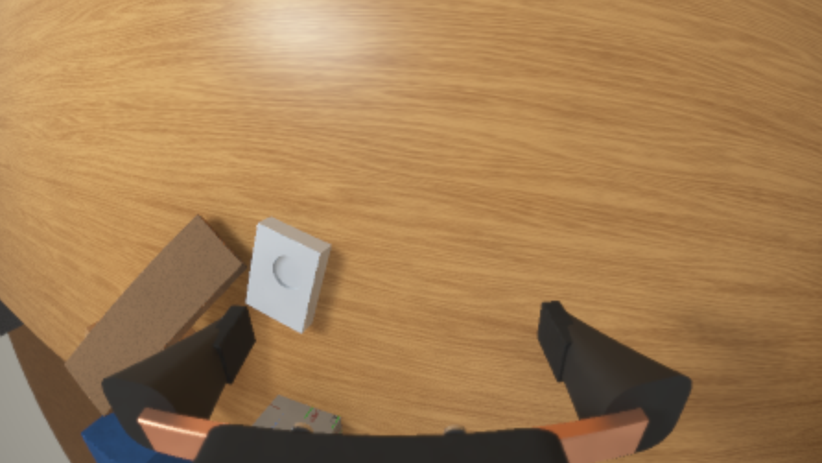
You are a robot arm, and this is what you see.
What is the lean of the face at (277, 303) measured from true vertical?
90 deg.

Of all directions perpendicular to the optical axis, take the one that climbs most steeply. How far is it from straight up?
67 deg.

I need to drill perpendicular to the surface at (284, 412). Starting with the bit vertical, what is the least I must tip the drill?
90 deg.

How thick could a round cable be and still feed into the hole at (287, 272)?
1 in.

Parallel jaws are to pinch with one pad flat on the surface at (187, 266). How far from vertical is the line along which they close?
39 deg.

